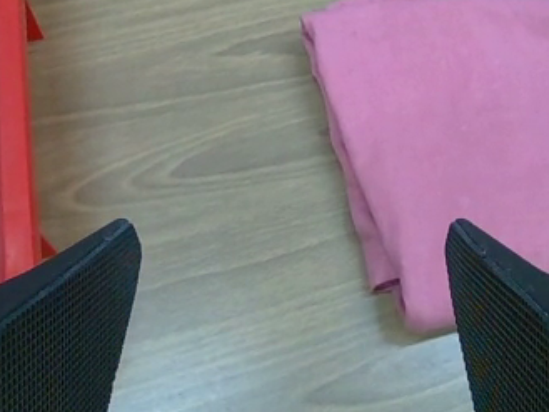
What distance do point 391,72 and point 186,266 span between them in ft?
0.563

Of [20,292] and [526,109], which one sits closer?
[20,292]

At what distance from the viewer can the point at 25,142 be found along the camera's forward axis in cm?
31.2

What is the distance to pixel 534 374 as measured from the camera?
0.302 feet

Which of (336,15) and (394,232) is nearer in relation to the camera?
(394,232)

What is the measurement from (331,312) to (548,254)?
0.125 m

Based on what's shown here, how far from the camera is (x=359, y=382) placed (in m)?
0.353

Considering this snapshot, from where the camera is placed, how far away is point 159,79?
1.371ft

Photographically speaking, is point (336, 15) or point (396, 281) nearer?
point (396, 281)

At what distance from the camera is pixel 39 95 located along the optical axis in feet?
1.351

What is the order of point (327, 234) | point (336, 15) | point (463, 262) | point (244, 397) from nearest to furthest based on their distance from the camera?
1. point (463, 262)
2. point (244, 397)
3. point (327, 234)
4. point (336, 15)

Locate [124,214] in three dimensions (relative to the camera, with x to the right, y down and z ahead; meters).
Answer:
(-0.086, 0.004, 0.385)

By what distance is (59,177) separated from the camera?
39.3 cm

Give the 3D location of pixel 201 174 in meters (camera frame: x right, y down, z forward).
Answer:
(-0.044, -0.019, 0.395)

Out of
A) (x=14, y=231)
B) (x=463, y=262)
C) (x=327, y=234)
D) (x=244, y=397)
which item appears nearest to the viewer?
(x=463, y=262)

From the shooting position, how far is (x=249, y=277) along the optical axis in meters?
0.373

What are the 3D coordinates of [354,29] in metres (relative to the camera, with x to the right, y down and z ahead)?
(0.051, -0.112, 0.405)

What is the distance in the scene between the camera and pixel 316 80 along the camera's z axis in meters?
0.418

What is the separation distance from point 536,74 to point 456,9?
2.69 inches

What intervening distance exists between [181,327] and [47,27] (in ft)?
0.717

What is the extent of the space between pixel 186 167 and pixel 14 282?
288mm

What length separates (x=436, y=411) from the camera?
1.143 feet

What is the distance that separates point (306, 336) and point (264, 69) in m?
0.172
